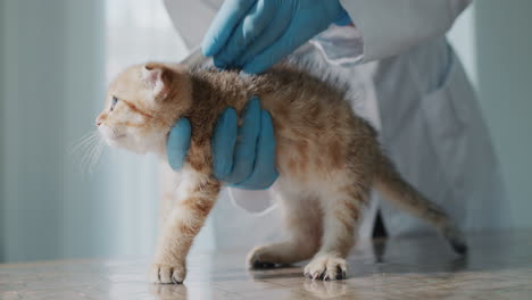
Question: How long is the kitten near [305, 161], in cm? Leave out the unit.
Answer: 31.0

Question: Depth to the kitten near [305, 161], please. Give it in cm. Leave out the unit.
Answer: 67.7

